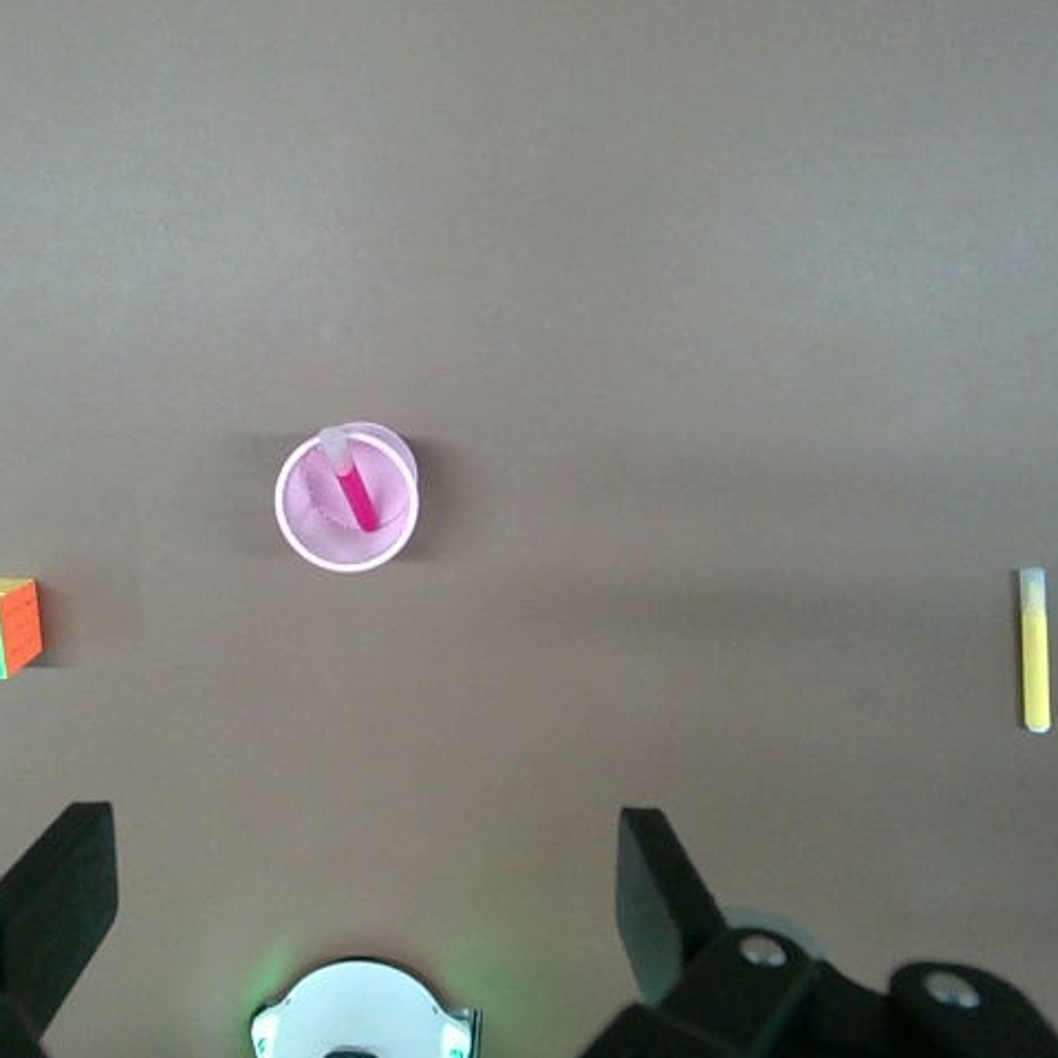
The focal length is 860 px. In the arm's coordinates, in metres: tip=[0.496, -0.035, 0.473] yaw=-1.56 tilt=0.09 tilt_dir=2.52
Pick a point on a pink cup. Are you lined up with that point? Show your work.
Pink cup: pixel (351, 499)
Spot straight below the gripper: (440, 521)
Offset right in the picture ≈ -0.057 m
Offset up in the picture ≈ 0.024 m
Picture right, in the arm's axes = (cos(yaw), sin(yaw)) = (cos(-1.56), sin(-1.56)) = (0.011, -1.000)
Picture up, in the arm's axes = (-sin(yaw), cos(yaw)) = (1.000, 0.011)
Move = offset right × picture right + offset up × picture up = -0.057 × (0.011, -1.000) + 0.024 × (1.000, 0.011) = (0.023, 0.057) m
New position = tip + move = (0.496, -0.035) + (0.023, 0.057) = (0.519, 0.022) m
Distance to move = √(0.023² + 0.057²) = 0.061 m
Lined up (within 0.02 m)? 0.061 ≥ 0.02, so no
